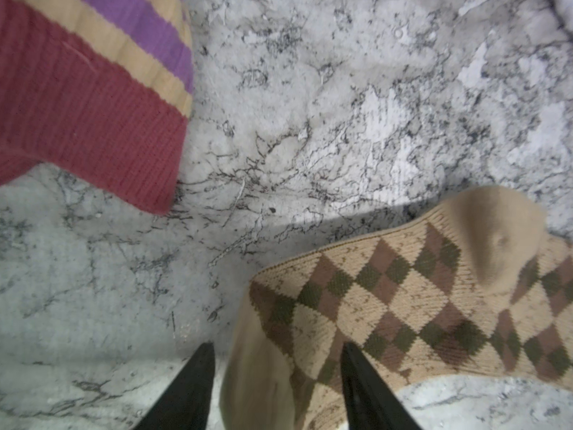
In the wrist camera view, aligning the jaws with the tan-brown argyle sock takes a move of 97 mm right and 0 mm up.
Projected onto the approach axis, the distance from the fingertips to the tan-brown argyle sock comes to 32 mm.
